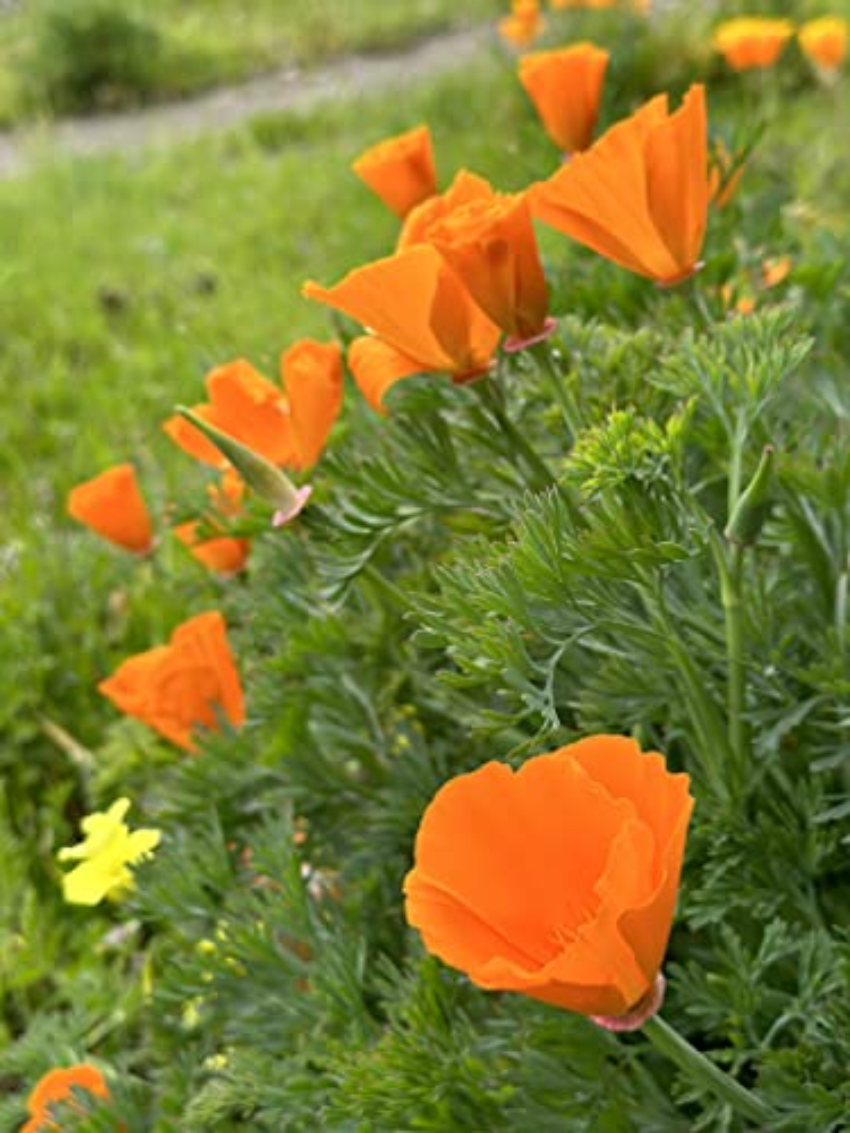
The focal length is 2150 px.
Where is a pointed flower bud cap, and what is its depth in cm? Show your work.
Location: (255, 470)
Endpoints: (177, 406), (300, 510)
Span in pixels = sqrt((300 - 177)**2 + (510 - 406)**2) = 161 px
True span ~ 3.7 cm
Depth = focal length * true span / span in pixels = 2150 * 3.7 / 161 = 49.4 cm
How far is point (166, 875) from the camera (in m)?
0.558
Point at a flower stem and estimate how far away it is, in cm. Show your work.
Location: (515, 436)
Endpoints: (481, 381), (547, 486)
Span in pixels = sqrt((547 - 481)**2 + (486 - 381)**2) = 124 px
True span ~ 2.9 cm
Depth = focal length * true span / span in pixels = 2150 * 2.9 / 124 = 50.3 cm
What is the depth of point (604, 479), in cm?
44.5
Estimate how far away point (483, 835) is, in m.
0.395
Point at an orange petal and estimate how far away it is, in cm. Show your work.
Location: (517, 855)
Endpoints: (427, 943), (592, 785)
Span in pixels = sqrt((592 - 427)**2 + (943 - 785)**2) = 228 px
True span ~ 4.2 cm
Depth = focal length * true span / span in pixels = 2150 * 4.2 / 228 = 39.6 cm
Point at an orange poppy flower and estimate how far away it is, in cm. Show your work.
Location: (556, 873)
Endpoints: (422, 939), (692, 803)
Span in pixels = sqrt((692 - 422)**2 + (939 - 803)**2) = 302 px
True span ~ 5.5 cm
Depth = focal length * true span / span in pixels = 2150 * 5.5 / 302 = 39.2 cm
